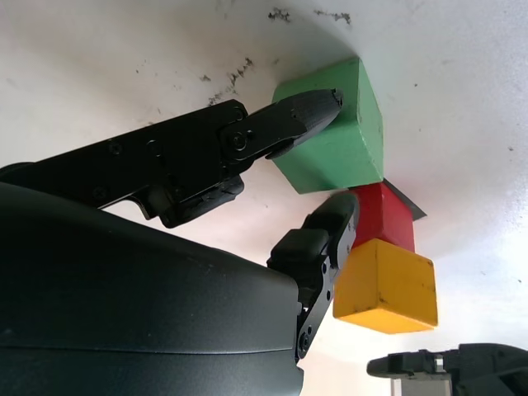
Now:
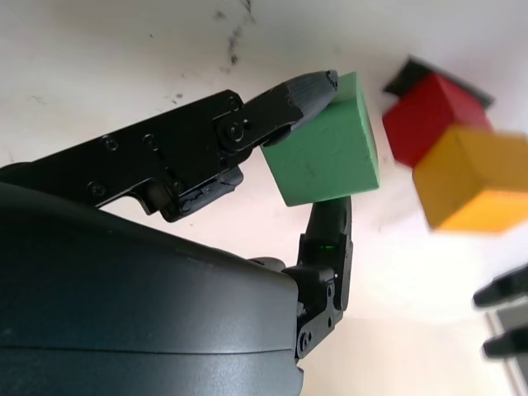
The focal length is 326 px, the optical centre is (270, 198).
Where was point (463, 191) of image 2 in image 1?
[364, 300]
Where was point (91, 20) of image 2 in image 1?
[84, 41]
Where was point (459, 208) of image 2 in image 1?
[357, 312]
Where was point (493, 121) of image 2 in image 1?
[421, 230]
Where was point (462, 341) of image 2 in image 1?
[360, 382]
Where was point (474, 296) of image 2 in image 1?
[369, 362]
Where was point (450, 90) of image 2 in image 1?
[387, 202]
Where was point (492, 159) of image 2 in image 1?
[396, 280]
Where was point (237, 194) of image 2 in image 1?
hidden
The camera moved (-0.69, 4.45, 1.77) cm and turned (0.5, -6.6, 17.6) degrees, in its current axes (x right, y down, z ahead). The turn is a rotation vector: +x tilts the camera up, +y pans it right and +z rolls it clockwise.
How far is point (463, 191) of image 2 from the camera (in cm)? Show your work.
Match in image 1: (364, 300)
Lens distortion: small
With the camera's turn undone = (364, 300) rotated by (-0.5, 6.6, -17.6) degrees = (435, 267)
Shift in y = 267 − 191 = 76 px
Pixels from centre = 267 − 198 = 69 px
Depth = (focal length × move down − pixels from centre × move ahead) / shift = (326 × 4.45 − 69 × 1.77) / 76 = (1450.7 − 122.13) / 76 = 1328.57 / 76 = 17.5 cm
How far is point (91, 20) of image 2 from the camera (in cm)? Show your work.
Match in image 1: (84, 41)
Lens distortion: small
With the camera's turn undone = (84, 41) rotated by (-0.5, 6.6, -17.6) degrees = (96, 108)
Shift in y = 108 − 20 = 88 px
Pixels from centre = 108 − 198 = -90 px
Depth = (focal length × move down − pixels from centre × move ahead) / shift = (326 × 4.45 − (-90) × 1.77) / 88 = (1450.7 − (-159.3)) / 88 = 1610 / 88 = 18.3 cm
